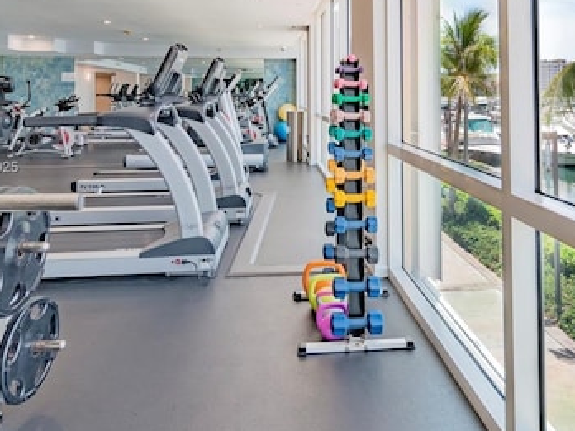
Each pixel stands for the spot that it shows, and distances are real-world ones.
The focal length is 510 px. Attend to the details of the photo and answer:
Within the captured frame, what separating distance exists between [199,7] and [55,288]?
209 inches

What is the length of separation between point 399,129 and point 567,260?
2.04 metres

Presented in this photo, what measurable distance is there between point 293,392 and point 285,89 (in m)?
14.0

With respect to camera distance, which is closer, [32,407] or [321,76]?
[32,407]

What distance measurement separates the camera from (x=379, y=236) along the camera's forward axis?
3608 millimetres

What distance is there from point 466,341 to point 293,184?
5163 mm

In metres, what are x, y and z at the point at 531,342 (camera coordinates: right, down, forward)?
(0.83, 0.43, 1.70)

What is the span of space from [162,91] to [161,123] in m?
0.27

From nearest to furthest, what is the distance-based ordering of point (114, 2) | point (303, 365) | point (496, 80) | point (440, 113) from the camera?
1. point (496, 80)
2. point (303, 365)
3. point (440, 113)
4. point (114, 2)

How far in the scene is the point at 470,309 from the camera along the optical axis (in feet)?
8.57

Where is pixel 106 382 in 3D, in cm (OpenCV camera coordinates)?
(-77, 71, 237)

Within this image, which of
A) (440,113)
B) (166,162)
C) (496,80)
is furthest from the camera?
(166,162)

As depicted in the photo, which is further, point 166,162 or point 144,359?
point 166,162

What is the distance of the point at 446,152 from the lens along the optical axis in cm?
276

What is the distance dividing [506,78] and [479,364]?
130 cm

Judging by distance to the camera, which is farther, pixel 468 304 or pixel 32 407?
pixel 468 304

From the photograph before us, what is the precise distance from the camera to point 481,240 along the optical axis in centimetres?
232

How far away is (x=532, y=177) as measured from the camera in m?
1.67

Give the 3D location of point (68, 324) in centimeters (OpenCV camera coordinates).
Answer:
(-119, 59, 299)

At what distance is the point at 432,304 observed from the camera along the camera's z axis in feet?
9.73

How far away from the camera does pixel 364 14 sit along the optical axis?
3656mm

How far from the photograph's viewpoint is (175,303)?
3.27m

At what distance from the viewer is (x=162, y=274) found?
147 inches
